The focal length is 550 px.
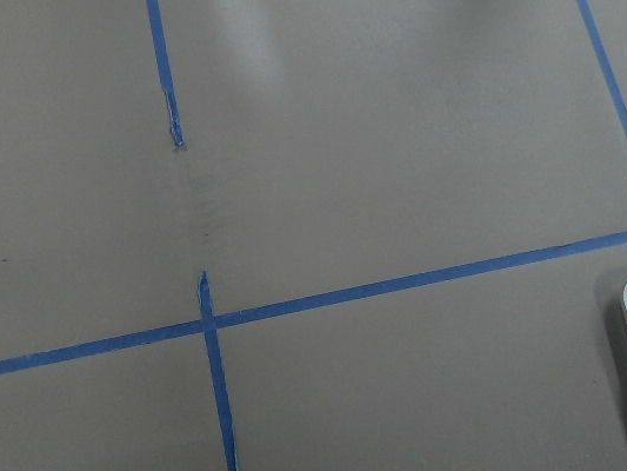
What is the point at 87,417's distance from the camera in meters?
0.41

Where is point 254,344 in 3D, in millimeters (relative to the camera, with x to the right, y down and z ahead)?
(-46, 85, 426)

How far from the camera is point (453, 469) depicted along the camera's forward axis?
0.41 meters

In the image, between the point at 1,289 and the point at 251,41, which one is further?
the point at 251,41

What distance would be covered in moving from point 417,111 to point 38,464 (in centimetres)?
41.1

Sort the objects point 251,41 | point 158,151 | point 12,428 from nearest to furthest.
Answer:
point 12,428
point 158,151
point 251,41

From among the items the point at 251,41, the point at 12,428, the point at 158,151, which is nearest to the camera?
the point at 12,428

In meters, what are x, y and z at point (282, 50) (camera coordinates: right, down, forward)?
(-0.027, -0.164, 0.489)

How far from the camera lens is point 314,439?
41.3cm

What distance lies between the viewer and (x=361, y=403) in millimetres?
422

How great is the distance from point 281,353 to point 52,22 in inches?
13.56

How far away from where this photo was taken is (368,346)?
17.02 inches

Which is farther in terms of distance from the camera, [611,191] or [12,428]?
[611,191]

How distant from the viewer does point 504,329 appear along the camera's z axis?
444 mm

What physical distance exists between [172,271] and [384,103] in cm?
23.2

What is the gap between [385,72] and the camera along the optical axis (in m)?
0.49

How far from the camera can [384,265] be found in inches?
17.69

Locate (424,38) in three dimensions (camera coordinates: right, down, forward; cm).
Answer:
(10.1, -18.0, 50.3)

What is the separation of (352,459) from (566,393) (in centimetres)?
18.1

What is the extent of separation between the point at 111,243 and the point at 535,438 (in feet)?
1.21

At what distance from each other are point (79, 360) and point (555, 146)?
43.6cm

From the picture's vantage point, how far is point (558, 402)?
0.43 m

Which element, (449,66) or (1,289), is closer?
(1,289)
